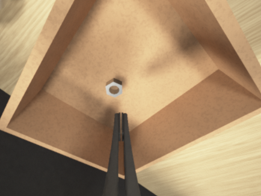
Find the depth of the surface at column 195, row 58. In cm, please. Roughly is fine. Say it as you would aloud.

fifteen centimetres

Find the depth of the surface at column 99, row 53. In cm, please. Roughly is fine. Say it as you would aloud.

fourteen centimetres

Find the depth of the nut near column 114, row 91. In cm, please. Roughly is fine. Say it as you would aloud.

sixteen centimetres

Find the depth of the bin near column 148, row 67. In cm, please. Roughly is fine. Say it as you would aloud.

fifteen centimetres

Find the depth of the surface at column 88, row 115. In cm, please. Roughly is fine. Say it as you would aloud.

nineteen centimetres

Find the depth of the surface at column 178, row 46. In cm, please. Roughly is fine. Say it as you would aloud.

fourteen centimetres

